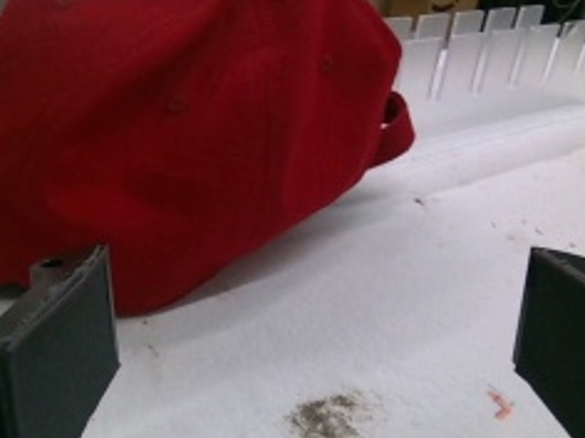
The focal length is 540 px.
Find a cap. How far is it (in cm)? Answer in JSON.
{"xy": [135, 115], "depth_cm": 18.7}
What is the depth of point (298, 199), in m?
0.20
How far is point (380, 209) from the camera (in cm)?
27.8
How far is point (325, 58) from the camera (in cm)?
20.8
